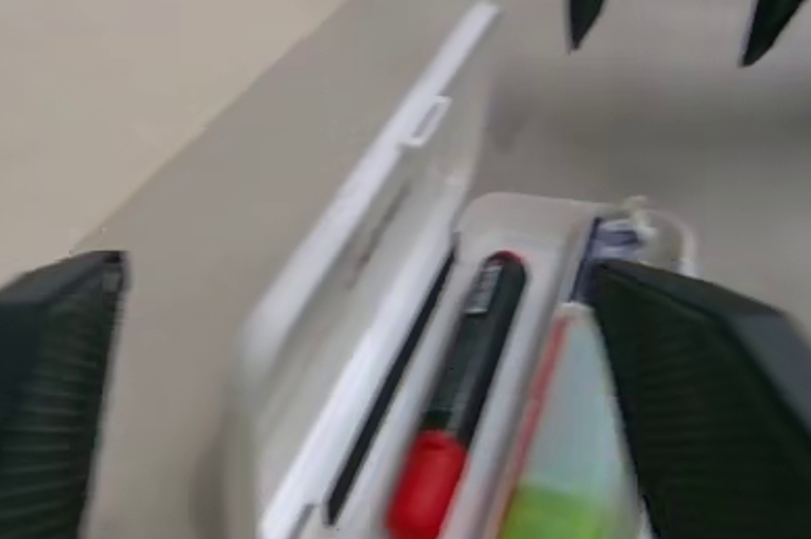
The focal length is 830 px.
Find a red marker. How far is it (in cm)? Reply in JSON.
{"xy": [425, 489], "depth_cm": 22.7}
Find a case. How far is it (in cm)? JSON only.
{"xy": [314, 456], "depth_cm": 23.1}
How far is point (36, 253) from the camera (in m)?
0.389
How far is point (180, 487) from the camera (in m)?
0.257
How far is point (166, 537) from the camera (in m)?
0.242
